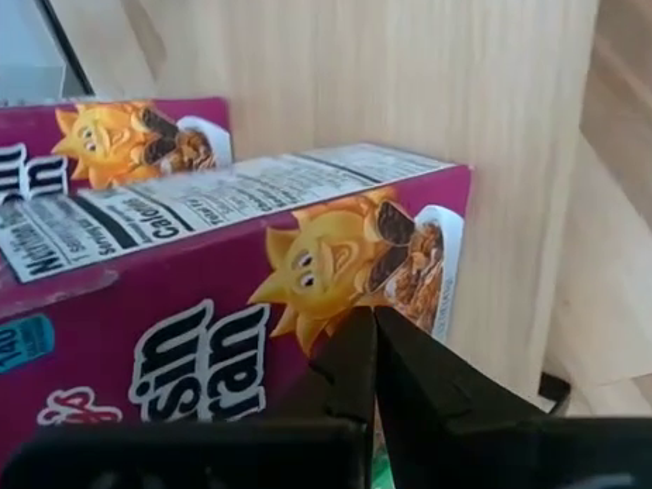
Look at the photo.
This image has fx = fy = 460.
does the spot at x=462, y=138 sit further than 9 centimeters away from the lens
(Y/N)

Y

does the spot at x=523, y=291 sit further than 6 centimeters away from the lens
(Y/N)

Y

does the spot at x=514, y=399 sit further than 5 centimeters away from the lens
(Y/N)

Y

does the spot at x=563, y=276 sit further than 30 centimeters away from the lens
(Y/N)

N

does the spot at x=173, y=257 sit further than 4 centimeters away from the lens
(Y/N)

Y

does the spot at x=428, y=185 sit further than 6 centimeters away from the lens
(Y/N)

Y

